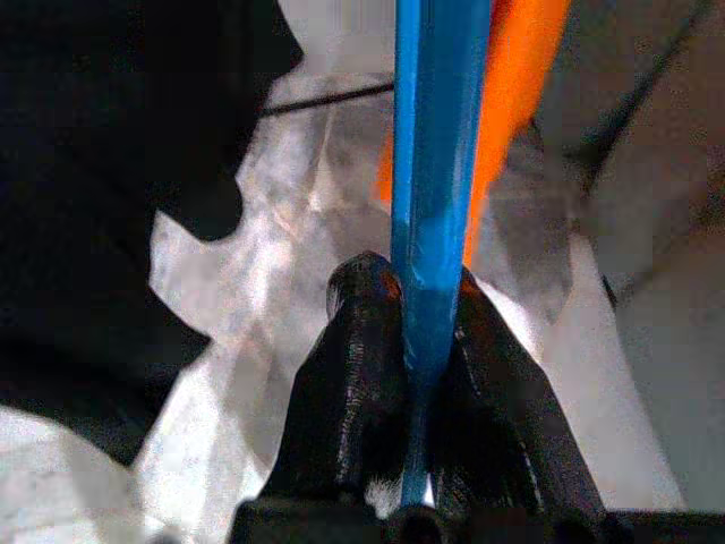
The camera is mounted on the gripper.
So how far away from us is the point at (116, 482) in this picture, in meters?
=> About 0.664 meters from the camera.
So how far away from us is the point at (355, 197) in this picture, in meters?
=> About 0.804 meters from the camera.
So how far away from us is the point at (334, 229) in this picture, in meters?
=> About 0.788 meters from the camera.
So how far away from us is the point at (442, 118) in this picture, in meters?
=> About 0.055 meters from the camera.
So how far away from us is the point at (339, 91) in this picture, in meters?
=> About 0.877 meters from the camera.
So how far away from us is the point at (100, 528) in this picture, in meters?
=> About 0.646 meters from the camera.
